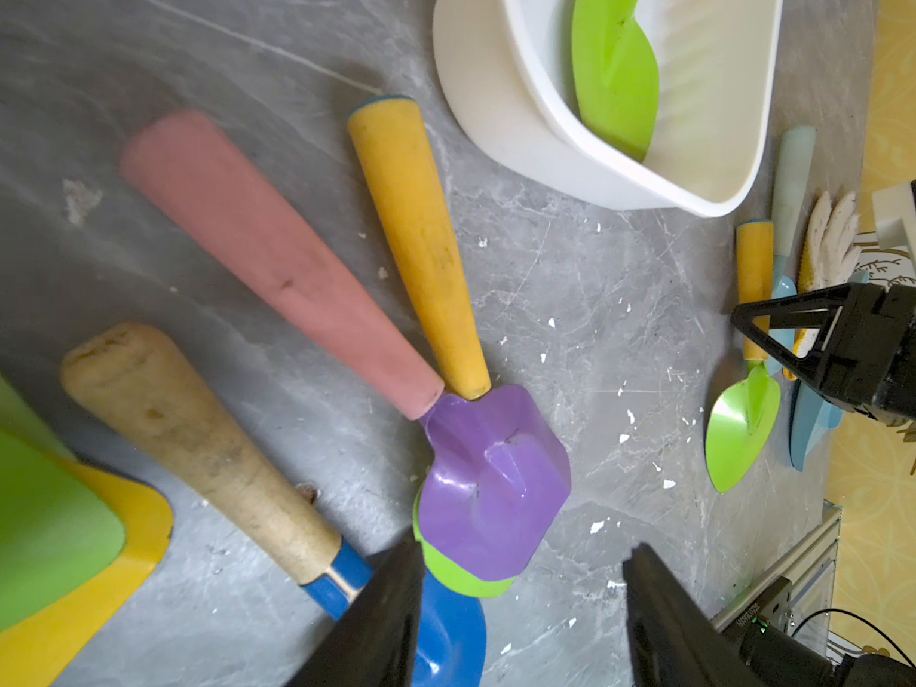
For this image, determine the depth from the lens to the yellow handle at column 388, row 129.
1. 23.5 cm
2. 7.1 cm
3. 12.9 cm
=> 3
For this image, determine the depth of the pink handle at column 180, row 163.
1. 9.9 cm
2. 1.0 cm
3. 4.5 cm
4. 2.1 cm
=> 1
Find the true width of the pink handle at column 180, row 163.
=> 2.2 cm
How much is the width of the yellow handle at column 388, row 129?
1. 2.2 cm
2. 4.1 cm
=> 1
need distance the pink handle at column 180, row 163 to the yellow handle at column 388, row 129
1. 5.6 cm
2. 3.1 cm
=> 1
